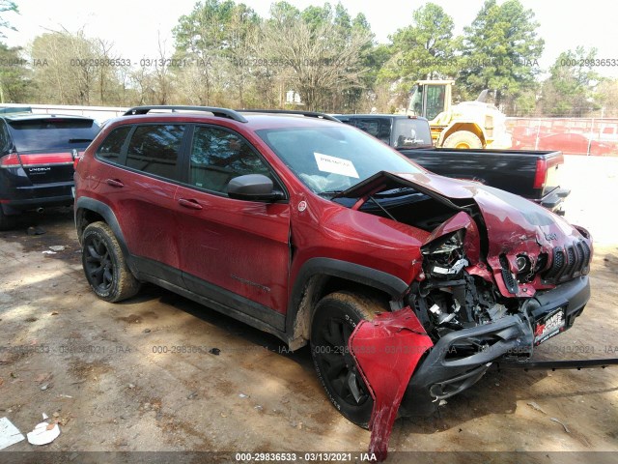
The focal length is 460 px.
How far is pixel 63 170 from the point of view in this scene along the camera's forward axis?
7.46 meters

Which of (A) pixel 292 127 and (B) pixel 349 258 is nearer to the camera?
(B) pixel 349 258

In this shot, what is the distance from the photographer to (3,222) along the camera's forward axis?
24.4ft

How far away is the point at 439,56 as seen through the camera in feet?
186

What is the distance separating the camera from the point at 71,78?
31.3 m

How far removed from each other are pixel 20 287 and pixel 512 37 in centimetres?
6385

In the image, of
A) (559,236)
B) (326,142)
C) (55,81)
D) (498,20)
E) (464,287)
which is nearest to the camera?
(464,287)

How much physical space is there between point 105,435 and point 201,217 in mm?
1582

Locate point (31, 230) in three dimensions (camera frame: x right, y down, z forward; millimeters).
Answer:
(-4555, -24, 7543)

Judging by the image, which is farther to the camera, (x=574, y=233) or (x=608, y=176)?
(x=608, y=176)

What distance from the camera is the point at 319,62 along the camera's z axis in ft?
112

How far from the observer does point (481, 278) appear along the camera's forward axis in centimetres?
264

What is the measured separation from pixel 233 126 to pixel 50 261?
13.3 feet

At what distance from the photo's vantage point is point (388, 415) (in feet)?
7.76

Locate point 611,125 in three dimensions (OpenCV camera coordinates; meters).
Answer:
(14.84, -5.23, 22.53)

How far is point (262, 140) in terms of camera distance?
3.31 meters

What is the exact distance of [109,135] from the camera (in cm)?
462

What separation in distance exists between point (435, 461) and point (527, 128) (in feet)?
85.9

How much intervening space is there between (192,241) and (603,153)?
25.0 meters

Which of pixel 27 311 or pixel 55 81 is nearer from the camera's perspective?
pixel 27 311

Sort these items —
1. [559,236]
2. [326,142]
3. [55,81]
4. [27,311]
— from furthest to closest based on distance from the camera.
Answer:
[55,81] > [27,311] > [326,142] > [559,236]

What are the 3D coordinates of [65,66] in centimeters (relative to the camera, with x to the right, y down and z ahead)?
(-1642, -1115, 3095)

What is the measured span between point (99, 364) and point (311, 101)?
33.3 m
